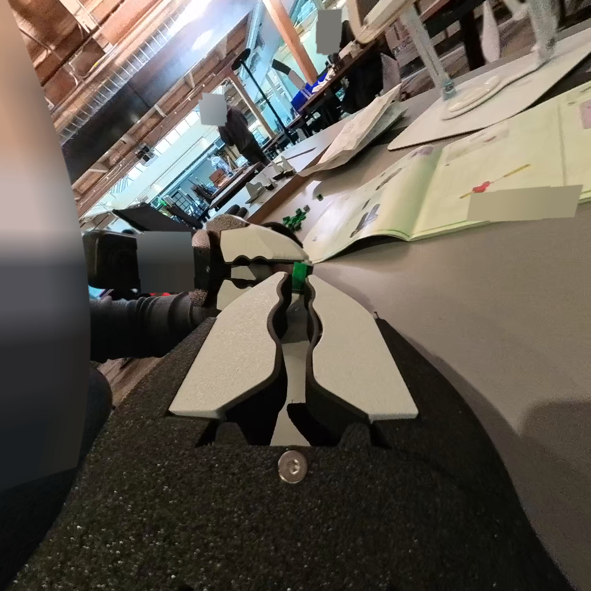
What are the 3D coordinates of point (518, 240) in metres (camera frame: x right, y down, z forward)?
(0.149, -0.037, 0.165)

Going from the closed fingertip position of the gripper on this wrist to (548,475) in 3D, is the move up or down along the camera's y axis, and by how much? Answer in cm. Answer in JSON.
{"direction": "down", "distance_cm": 7.6}

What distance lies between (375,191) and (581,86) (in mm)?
195

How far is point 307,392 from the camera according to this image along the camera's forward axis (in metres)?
0.073

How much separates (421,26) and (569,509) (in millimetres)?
550

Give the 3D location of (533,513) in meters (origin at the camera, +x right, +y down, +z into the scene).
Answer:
(0.085, 0.078, 0.089)

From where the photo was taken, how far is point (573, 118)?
205mm

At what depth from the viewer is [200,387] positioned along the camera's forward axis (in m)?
0.069

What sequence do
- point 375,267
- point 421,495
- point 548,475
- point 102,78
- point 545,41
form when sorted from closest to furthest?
1. point 421,495
2. point 548,475
3. point 375,267
4. point 545,41
5. point 102,78

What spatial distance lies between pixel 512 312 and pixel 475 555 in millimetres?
138

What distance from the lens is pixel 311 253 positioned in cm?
35.8

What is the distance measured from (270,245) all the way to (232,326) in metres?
0.085

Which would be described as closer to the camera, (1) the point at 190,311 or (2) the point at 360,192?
(1) the point at 190,311

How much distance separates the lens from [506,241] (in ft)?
0.558

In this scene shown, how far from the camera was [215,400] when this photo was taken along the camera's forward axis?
0.066 meters

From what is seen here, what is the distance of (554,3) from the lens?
1872 mm

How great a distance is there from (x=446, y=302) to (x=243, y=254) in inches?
5.75

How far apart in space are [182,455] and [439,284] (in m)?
0.187

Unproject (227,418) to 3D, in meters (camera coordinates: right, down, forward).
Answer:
(-0.017, 0.031, 0.063)

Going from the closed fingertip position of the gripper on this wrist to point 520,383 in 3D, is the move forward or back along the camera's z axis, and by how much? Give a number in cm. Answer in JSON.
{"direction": "back", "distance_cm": 2.9}

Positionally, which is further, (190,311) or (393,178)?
(190,311)

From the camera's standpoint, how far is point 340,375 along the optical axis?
0.239ft

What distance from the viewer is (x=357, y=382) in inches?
2.79

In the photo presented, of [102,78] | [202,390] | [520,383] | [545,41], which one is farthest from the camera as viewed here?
[102,78]

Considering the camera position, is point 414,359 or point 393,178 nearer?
point 414,359

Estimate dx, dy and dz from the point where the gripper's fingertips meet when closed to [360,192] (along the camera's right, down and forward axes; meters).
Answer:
(0.102, -0.152, 0.246)

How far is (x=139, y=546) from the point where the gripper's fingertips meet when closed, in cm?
11.8
